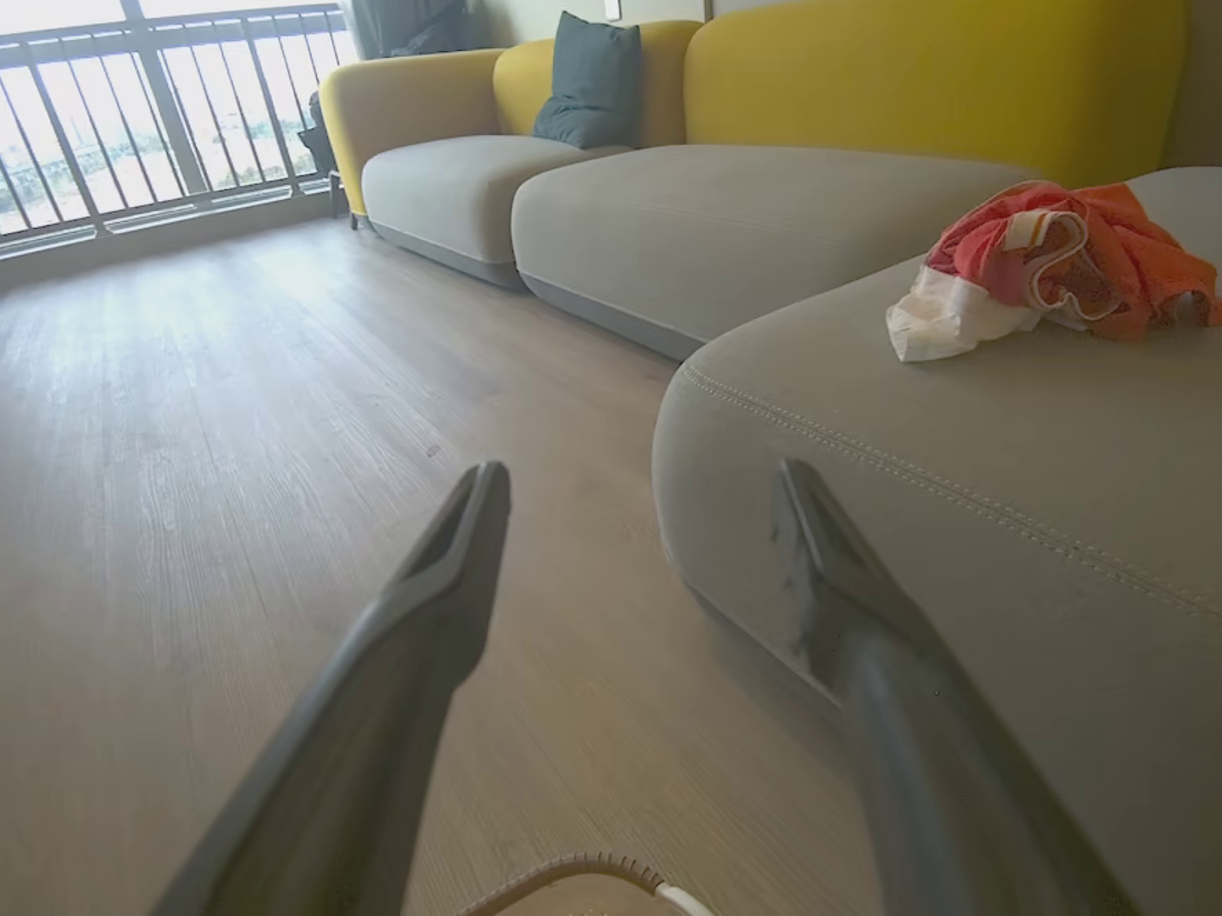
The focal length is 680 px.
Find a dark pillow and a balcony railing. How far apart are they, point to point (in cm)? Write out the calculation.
Dark pillow: at (588, 117), depth ~ 191.7 cm
Balcony railing: at (73, 131), depth ~ 270.1 cm
Gap across the image ~ 223.7 cm
Depth gap = 270.1 - 191.7 = 78.4 cm
Straight-line distance = sqrt(gap across the image**2 + depth gap**2) = sqrt(223.7**2 + 78.4**2) = 237.0 cm
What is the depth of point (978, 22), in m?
1.180
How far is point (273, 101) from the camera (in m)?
3.088
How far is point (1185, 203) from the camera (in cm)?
80.8
